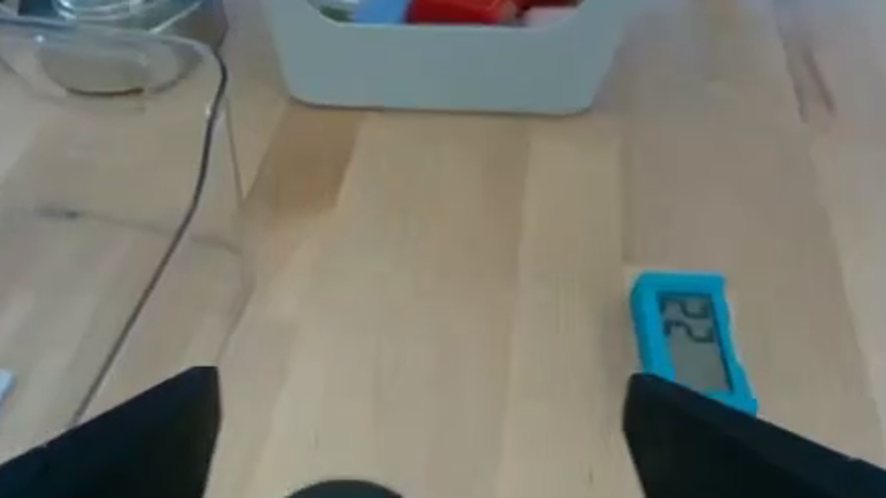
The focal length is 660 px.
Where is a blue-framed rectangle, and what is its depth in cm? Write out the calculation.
Location: (678, 298)
Edges: (642, 358), (730, 335)
Apparent span = √((730 - 642)² + (358 - 335)²) = 91 px
True span ≈ 3.7 cm
Distance from the camera = focal length · true span / apparent span = 660 · 3.7 / 91 = 26.8 cm
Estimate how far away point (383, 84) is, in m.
0.358
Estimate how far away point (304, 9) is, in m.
0.327
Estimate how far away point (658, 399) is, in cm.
9.5
